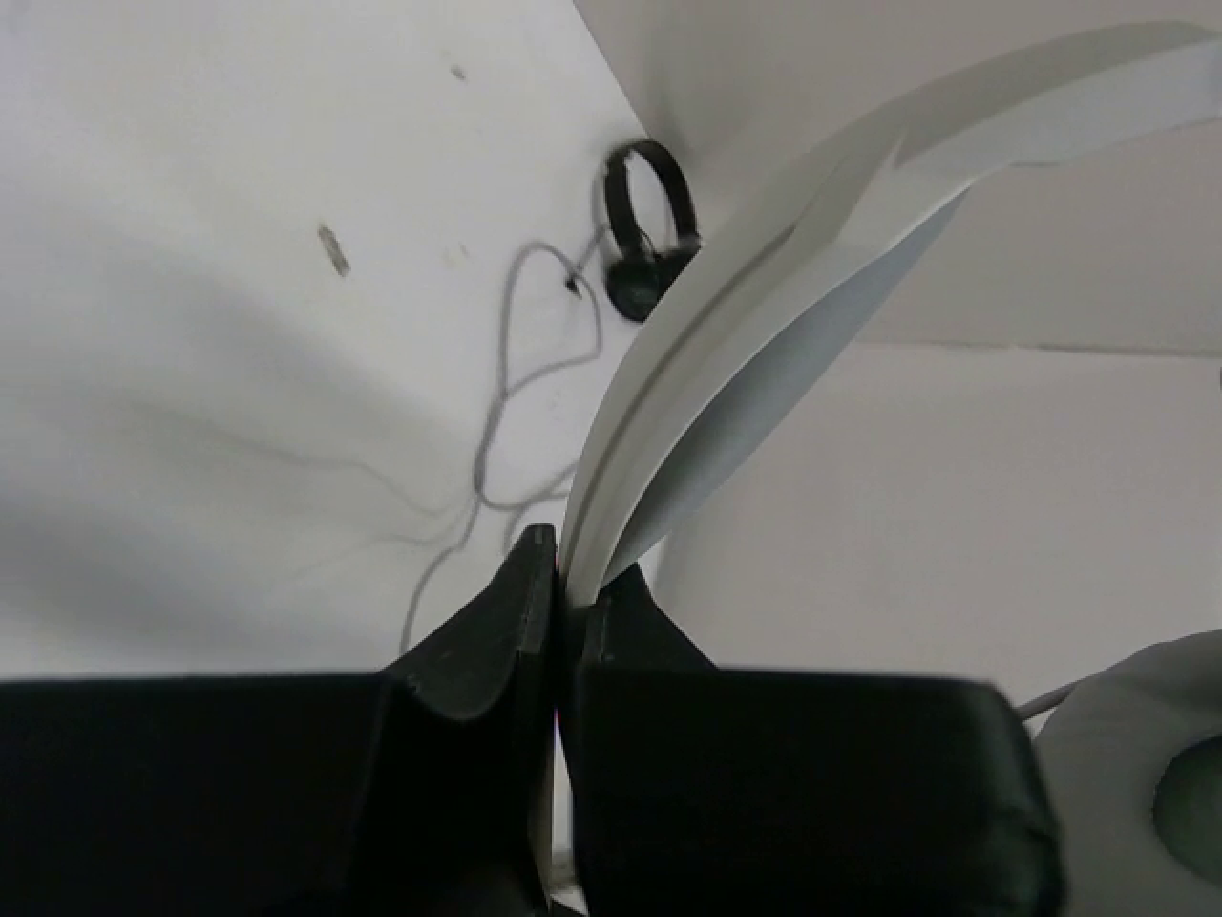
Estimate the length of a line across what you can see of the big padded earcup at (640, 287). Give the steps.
Real span ≈ 5.1 cm
Opposite edges: (610, 295), (662, 282)
Span in pixels = √((662 - 610)² + (295 - 282)²) = 54 px
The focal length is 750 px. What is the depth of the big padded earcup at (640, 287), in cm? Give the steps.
Depth = focal length · real span / span in pixels = 750 · 5.1 / 54 = 70.8 cm
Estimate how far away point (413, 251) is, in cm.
50.4
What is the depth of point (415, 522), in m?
0.543
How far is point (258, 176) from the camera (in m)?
0.402
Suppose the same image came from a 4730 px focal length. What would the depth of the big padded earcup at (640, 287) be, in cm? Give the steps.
Depth = focal length · real span / span in pixels = 4730 · 5.1 / 54 = 446.7 cm
